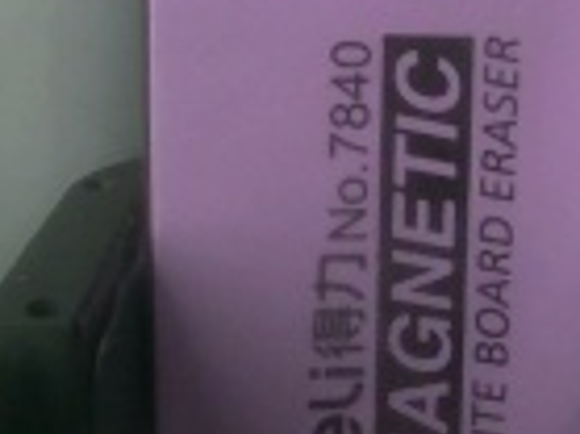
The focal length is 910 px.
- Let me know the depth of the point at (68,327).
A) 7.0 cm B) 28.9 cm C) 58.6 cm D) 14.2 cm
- A
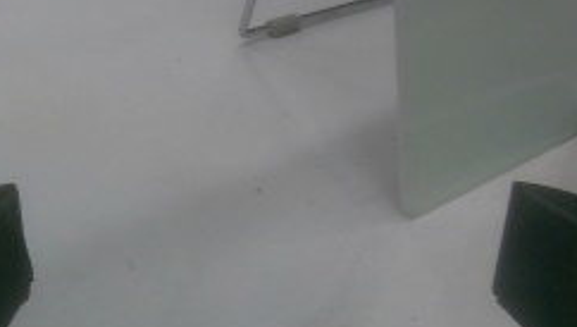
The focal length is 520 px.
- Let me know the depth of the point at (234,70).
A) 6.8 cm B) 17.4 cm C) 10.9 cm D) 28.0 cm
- D
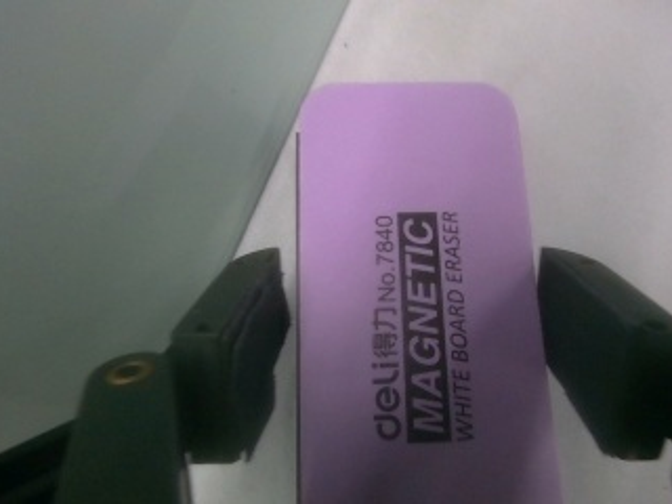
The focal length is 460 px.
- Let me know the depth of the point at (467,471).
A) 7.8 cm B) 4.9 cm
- A
